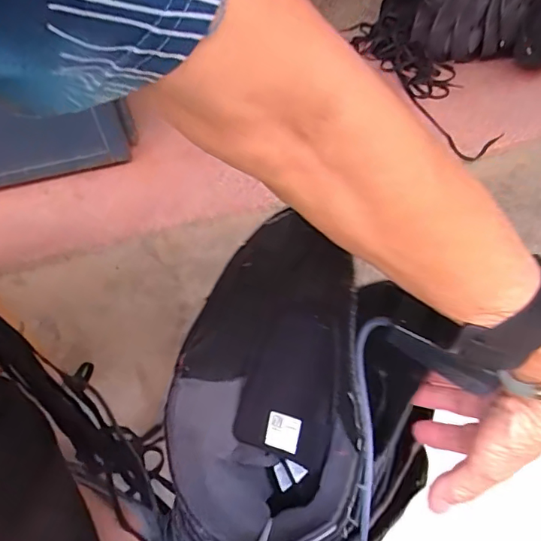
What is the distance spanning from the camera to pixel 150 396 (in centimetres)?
63.5

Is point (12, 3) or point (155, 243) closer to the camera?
point (12, 3)

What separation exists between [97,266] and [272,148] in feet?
2.115

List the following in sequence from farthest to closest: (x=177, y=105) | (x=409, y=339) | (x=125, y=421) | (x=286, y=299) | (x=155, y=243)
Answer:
(x=155, y=243) > (x=125, y=421) > (x=286, y=299) > (x=409, y=339) > (x=177, y=105)

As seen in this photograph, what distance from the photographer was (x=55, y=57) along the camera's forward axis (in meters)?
0.146

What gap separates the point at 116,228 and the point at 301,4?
0.692m

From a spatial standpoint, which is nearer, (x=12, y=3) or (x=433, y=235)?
(x=12, y=3)

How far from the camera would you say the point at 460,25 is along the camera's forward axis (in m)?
1.007

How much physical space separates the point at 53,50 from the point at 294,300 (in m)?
0.270

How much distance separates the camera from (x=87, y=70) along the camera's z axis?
0.151 m

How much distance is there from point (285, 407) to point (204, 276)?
36.9 cm

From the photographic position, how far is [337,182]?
202 mm

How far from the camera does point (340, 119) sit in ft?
0.607

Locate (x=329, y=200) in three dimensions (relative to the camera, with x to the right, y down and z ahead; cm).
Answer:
(2.5, -2.9, 20.9)

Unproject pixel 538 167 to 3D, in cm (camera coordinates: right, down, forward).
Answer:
(45.3, -17.3, 82.6)

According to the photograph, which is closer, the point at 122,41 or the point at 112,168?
the point at 122,41

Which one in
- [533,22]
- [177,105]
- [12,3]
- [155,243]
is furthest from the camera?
[533,22]

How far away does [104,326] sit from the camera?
710 mm

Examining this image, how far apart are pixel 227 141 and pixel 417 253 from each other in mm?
94

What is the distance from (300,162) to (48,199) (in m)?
0.788

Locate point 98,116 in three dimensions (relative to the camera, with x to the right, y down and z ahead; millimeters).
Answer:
(-280, -252, 827)

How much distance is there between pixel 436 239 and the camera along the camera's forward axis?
207 millimetres

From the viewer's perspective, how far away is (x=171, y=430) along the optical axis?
39.8cm
